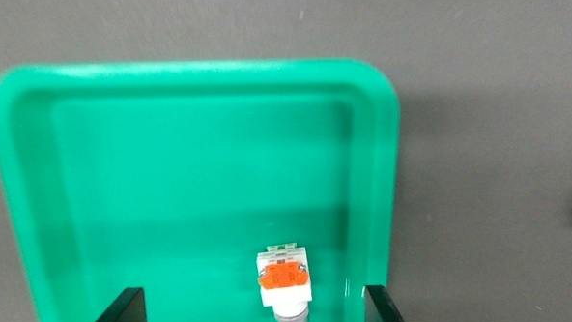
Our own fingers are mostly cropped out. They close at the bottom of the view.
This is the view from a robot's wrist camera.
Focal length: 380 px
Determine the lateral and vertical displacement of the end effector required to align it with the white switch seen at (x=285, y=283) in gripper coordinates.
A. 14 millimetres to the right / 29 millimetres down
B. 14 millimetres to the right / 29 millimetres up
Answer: A.
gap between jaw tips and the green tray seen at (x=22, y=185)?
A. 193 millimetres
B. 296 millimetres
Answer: A.
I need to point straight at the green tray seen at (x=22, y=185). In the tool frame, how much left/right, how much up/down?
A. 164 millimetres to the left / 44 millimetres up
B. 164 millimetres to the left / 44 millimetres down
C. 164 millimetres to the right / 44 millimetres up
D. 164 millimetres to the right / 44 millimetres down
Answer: A.
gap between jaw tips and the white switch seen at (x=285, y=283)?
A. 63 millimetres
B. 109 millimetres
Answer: B.
